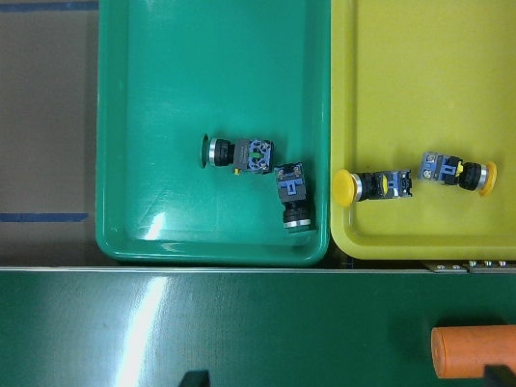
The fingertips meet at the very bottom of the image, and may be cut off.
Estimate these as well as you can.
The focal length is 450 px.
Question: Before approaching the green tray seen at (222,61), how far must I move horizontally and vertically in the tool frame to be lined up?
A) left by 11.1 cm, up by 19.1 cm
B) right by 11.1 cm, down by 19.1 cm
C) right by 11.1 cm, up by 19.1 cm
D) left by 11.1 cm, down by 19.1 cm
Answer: A)

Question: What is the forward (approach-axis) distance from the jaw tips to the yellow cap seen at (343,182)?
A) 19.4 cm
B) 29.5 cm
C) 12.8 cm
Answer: B)

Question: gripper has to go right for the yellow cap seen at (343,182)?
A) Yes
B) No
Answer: A)

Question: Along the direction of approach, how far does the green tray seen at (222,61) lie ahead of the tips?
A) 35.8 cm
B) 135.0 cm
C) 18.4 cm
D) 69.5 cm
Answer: A)

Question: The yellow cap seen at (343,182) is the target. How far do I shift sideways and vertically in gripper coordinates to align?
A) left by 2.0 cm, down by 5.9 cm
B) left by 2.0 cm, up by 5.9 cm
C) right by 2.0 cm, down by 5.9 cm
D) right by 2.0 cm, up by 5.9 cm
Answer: D)

